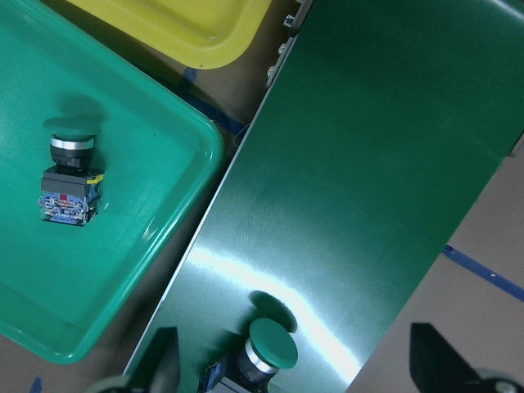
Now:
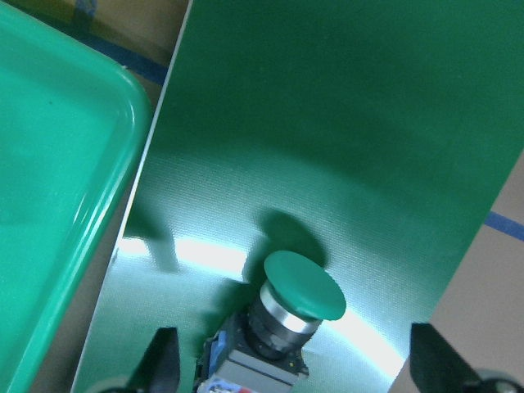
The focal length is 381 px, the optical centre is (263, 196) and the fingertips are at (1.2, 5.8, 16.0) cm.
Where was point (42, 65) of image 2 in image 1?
[154, 111]
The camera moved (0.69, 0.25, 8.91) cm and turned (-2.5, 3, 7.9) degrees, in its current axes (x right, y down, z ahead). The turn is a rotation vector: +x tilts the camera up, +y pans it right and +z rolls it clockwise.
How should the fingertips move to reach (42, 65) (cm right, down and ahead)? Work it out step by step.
In image 1: (154, 111)
Lens distortion: small
Without the rotation = (154, 111) rotated by (2.5, -3, -7.9) degrees = (119, 109)
Shift in x = 119 - 42 = 77 px
Pixels from centre = 119 - 263 = -144 px
Depth = (focal length · move right - pixels from centre · move ahead) / shift = (381 · 0.69 - (-144) · 8.91) / 77 = (262.89 - (-1283.04)) / 77 = 1545.93 / 77 = 20.1 cm
Right of the camera = (x - centre x) · depth / focal length = (42 - 263) · 20.1 / 381 = -11.7 cm
Down from the camera = (y - centre y) · depth / focal length = (65 - 196) · 20.1 / 381 = -6.9 cm
From the fingertips = (right, down, depth) - fingertips = (-11.7, -6.9, 20.1) - (1.2, 5.8, 16.0) = (-12.9, -12.7, 4.1) cm
If I closed now, would that point be between the fingertips? no
